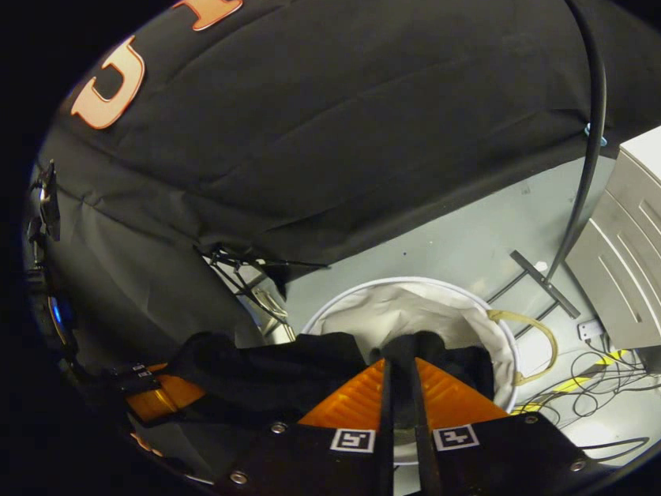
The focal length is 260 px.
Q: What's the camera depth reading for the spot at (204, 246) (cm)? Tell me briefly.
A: I'd estimate 83.7 cm.
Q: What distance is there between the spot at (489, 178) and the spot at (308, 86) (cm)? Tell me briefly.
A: That's roughly 70.6 cm.
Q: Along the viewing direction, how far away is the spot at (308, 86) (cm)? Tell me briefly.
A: The depth is 45.9 cm.
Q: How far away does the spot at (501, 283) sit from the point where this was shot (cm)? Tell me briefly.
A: Roughly 72.8 cm.
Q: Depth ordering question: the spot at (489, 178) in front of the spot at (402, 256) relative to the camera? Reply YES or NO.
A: YES.
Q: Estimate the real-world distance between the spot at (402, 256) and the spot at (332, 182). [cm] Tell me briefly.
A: Around 47.5 cm, point to point.
